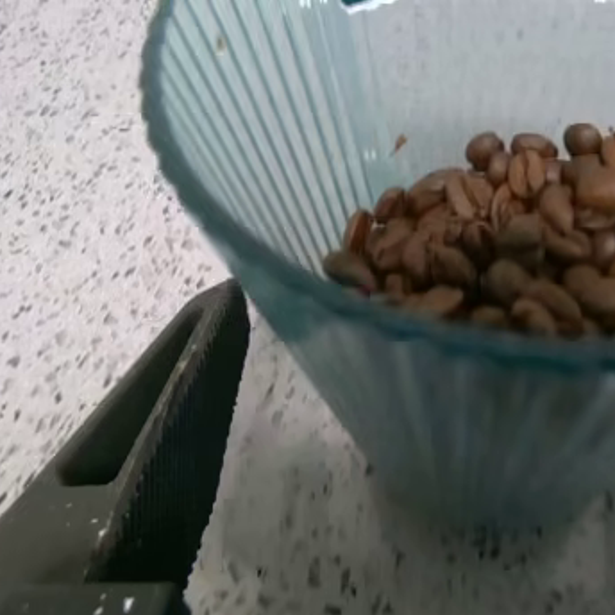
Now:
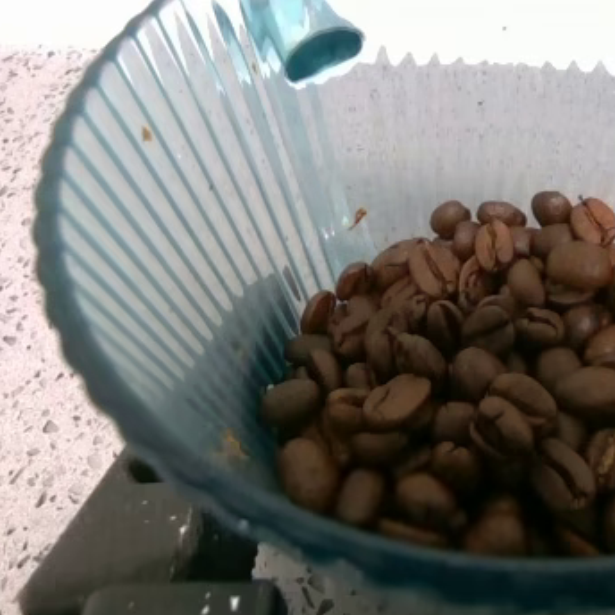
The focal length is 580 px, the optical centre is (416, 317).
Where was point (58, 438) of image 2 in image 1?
[118, 329]
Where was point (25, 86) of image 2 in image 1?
[57, 12]
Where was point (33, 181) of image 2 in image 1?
[73, 101]
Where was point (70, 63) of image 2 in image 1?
out of view
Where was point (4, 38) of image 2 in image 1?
out of view
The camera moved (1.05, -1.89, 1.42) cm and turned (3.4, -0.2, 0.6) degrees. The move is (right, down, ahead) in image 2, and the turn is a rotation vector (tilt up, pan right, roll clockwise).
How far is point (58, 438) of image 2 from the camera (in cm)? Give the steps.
In image 1: (118, 329)
Lens distortion: small
With the camera's turn undone = (118, 329) rotated by (-3.4, 0.2, -0.6) degrees = (120, 367)
Shift in y = 367 − 438 = -71 px
Pixels from centre = 367 − 317 = 50 px
Depth = (focal length × move down − pixels from centre × move ahead) ÷ shift = (580 × (-1.89) − 50 × 1.42) ÷ (-71) = (-1096.2 − 71) ÷ (-71) = -1167.2 ÷ (-71) = 16.4 cm
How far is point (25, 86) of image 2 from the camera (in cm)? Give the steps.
In image 1: (57, 12)
Lens distortion: small
With the camera's turn undone = (57, 12) rotated by (-3.4, 0.2, -0.6) degrees = (67, 59)
Shift in x = 67 − 25 = 42 px
Pixels from centre = 67 − 416 = -349 px
Depth = (focal length × move right − pixels from centre × move ahead) ÷ shift = (580 × 1.05 − (-349) × 1.42) ÷ 42 = (609 − (-495.58)) ÷ 42 = 1104.58 ÷ 42 = 26.3 cm
